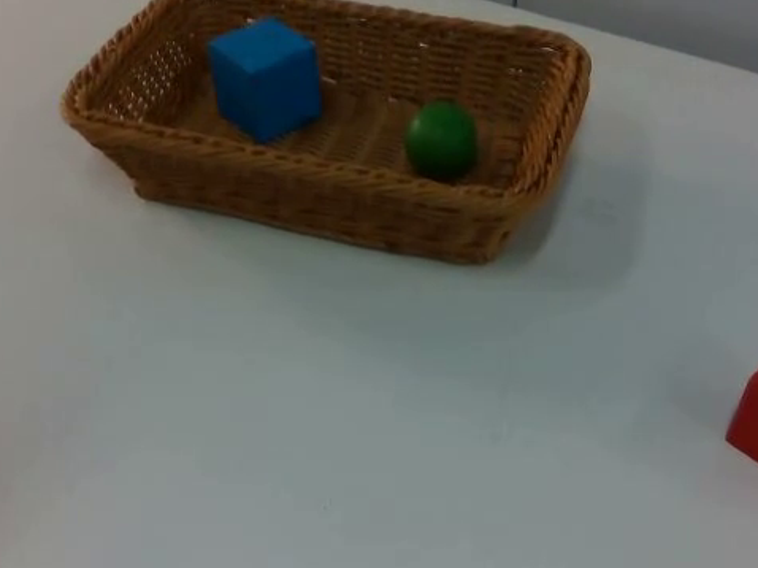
how far apart the green ball at [441, 140] and the blue cube at [265, 70] Answer: about 4.7 inches
Can you estimate how wide the blue cube actually is? Answer: about 2.7 inches
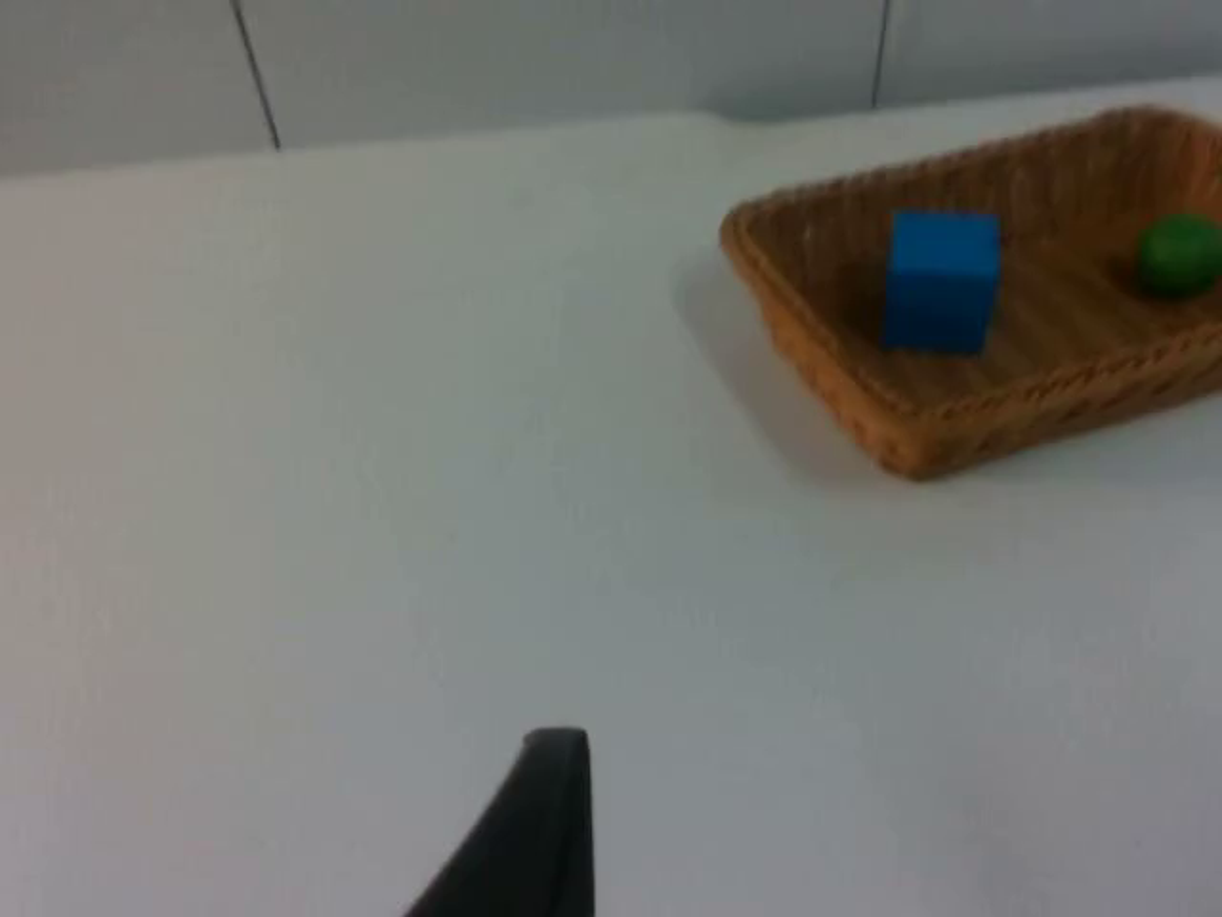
how far apart the blue cube at [944, 268] and the basket at [799, 234] Answer: about 3.5 inches
